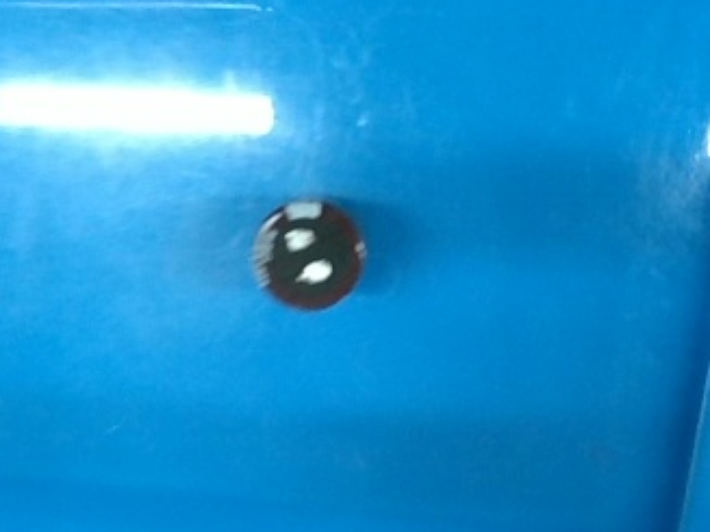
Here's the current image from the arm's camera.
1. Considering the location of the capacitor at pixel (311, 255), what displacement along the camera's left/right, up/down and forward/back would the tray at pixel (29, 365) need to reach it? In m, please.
0.098 m right, then 0.032 m up, then 0.058 m back
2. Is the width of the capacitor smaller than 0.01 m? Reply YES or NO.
NO
